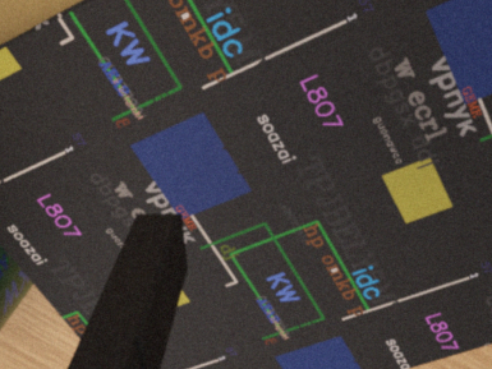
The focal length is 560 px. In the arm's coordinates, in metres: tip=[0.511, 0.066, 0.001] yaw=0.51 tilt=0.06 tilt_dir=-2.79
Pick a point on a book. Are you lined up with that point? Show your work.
Book: at (367, 101)
Going straight down, the gripper lands at: (348, 120)
Offset right in the image ~ 0.004 m
Offset up in the image ~ 0.006 m
Image right, in the arm's axes = (cos(yaw), sin(yaw)) = (cos(0.51), sin(0.51)) = (0.873, 0.488)
Image up, in the arm's axes = (-sin(yaw), cos(yaw)) = (-0.488, 0.873)
Move = offset right * image right + offset up * image up = 0.004 * (0.873, 0.488) + 0.006 * (-0.488, 0.873) = (0.001, 0.007) m
Target = tip + move = (0.511, 0.066) + (0.001, 0.007) = (0.512, 0.073) m
Distance to move = sqrt(0.001**2 + 0.007**2) = 0.007 m
Lined up (within 0.02 m)? 0.007 < 0.02, so yes
